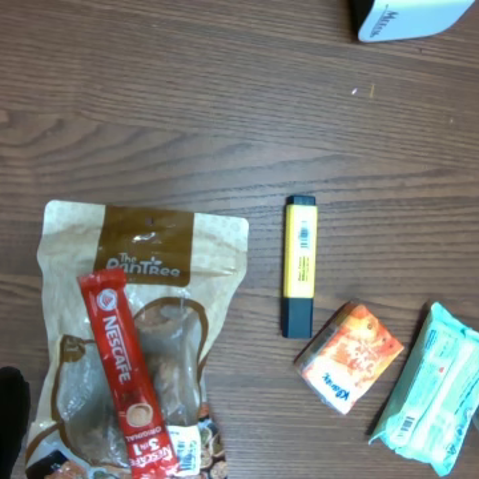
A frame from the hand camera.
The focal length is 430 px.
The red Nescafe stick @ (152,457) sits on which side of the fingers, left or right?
With the gripper as reference, the red Nescafe stick @ (152,457) sits to the left.
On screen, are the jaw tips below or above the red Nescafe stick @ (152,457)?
In the picture, the jaw tips are above the red Nescafe stick @ (152,457).
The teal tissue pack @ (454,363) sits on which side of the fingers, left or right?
With the gripper as reference, the teal tissue pack @ (454,363) sits to the right.
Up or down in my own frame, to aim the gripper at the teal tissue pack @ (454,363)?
In the gripper's frame, pointing straight at the teal tissue pack @ (454,363) requires the gripper to move down.
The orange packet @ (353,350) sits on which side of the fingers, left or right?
With the gripper as reference, the orange packet @ (353,350) sits to the right.
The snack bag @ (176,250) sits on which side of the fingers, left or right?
With the gripper as reference, the snack bag @ (176,250) sits to the left.
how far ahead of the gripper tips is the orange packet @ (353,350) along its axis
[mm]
For the fingertips to be even with the orange packet @ (353,350), the arm must advance 201 millimeters.
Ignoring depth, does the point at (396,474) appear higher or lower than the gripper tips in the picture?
The point at (396,474) is lower in the picture.
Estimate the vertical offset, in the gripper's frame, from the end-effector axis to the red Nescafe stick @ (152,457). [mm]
For the arm to point straight at the red Nescafe stick @ (152,457), its up/down shift in the gripper frame is 202 millimeters down.
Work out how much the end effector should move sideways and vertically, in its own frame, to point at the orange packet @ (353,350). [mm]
To center the orange packet @ (353,350) on the tool axis, the gripper moves 81 millimeters right and 159 millimeters down.
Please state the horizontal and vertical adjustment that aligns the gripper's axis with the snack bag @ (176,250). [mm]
The in-plane displacement from the gripper axis to the snack bag @ (176,250) amounts to 58 millimeters left and 82 millimeters down.
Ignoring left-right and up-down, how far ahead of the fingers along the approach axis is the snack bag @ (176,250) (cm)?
Moving straight along its axis, the tool tip reaches the level of the snack bag @ (176,250) after 22.5 centimeters.
